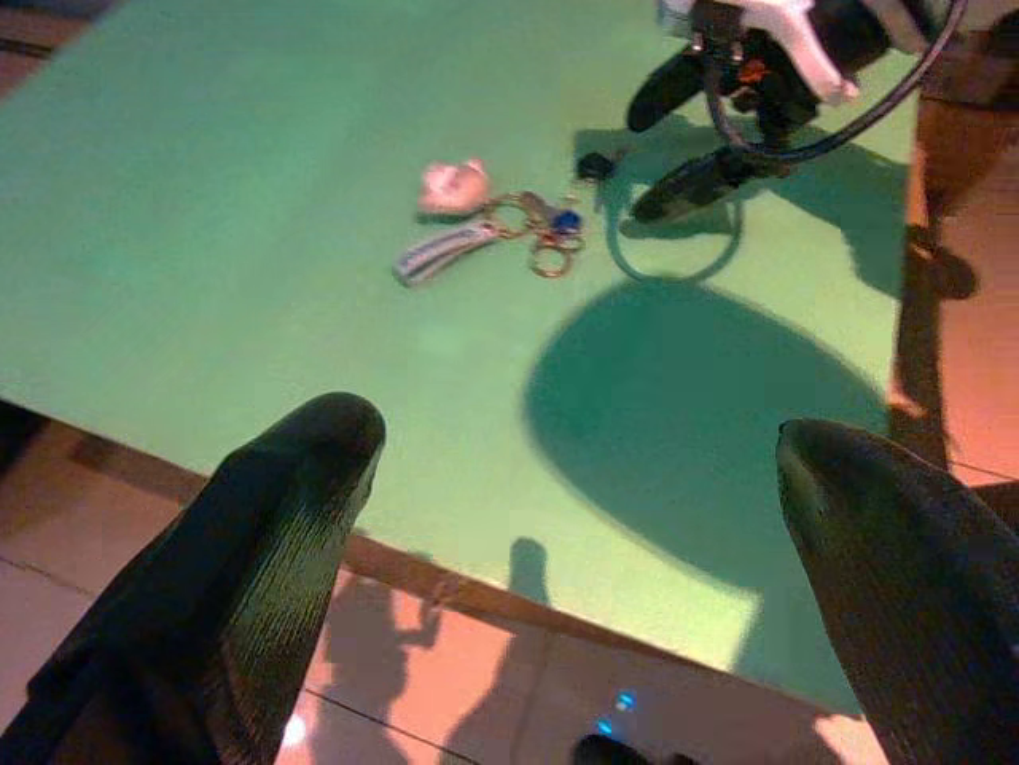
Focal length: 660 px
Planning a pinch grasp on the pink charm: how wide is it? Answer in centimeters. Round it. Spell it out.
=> Four centimetres.
